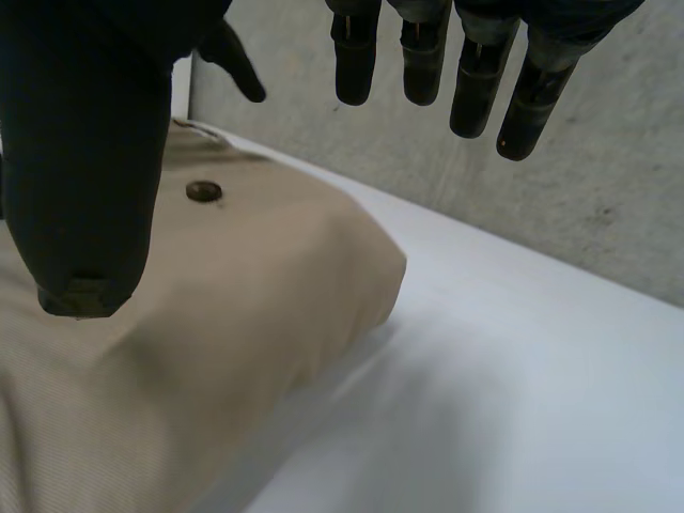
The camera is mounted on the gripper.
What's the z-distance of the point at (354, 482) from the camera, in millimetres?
177 millimetres
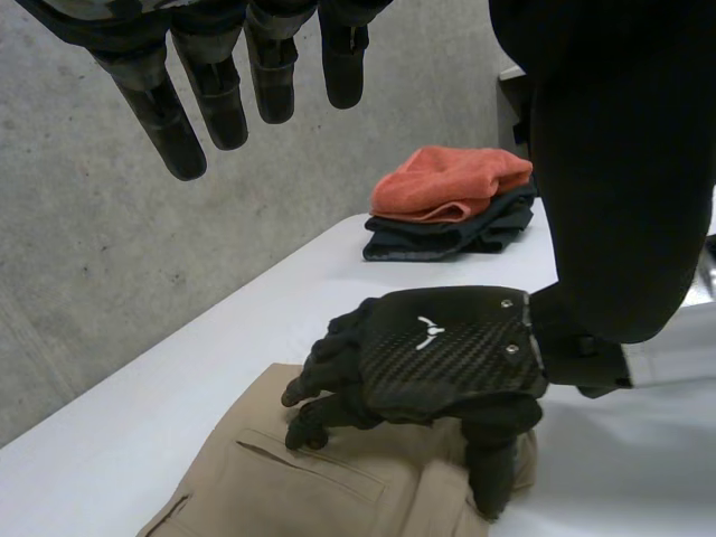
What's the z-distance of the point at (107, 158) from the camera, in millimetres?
632 millimetres
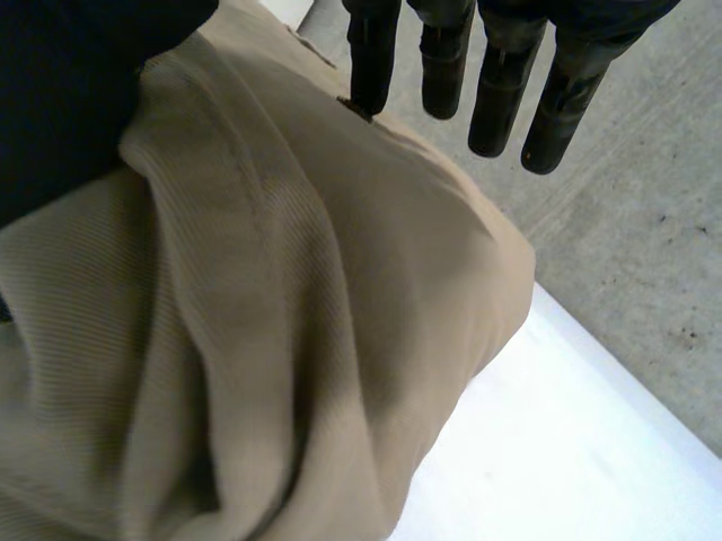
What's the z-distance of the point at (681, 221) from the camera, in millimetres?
499 millimetres
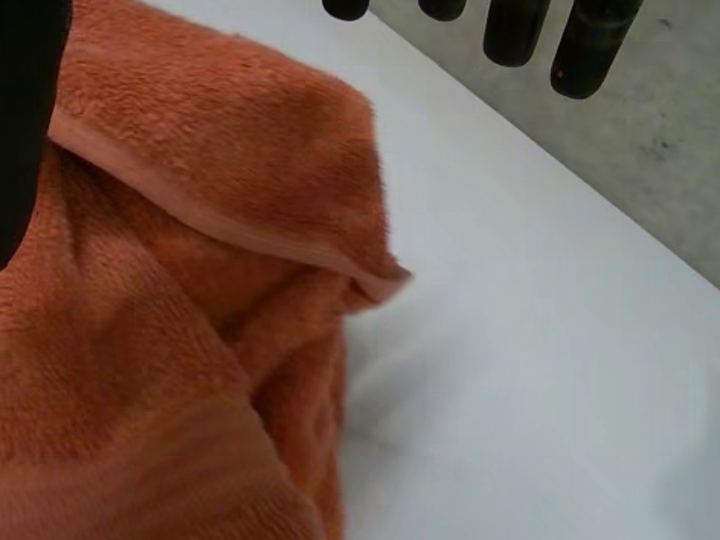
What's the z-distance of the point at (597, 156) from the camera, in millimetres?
652 millimetres
